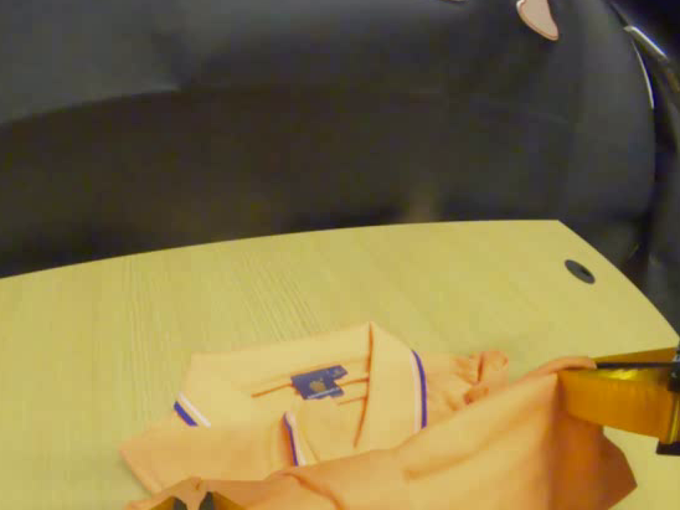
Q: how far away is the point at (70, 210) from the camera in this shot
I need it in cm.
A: About 33.6 cm.
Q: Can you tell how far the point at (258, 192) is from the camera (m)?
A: I'd say 0.438 m.
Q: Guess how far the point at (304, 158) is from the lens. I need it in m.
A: I'd say 0.443 m.
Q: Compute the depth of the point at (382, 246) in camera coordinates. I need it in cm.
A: The depth is 47.8 cm.
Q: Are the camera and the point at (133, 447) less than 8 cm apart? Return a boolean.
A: False
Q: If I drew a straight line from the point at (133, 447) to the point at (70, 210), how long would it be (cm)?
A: It's about 28.8 cm.
